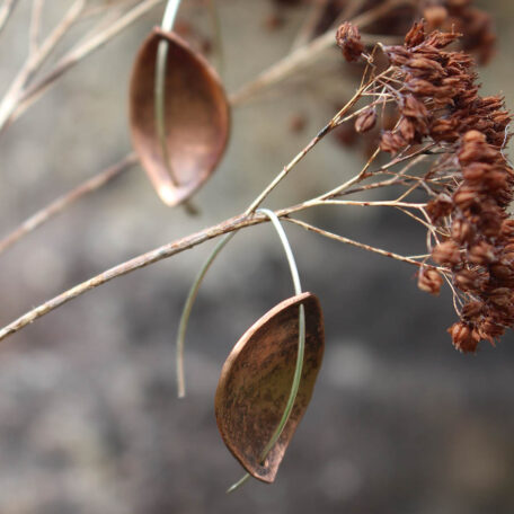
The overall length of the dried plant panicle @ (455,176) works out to 42 millimetres.
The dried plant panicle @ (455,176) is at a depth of 117 millimetres.
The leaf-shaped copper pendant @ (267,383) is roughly 13 millimetres across.
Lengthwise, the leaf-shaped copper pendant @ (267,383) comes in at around 25 millimetres.
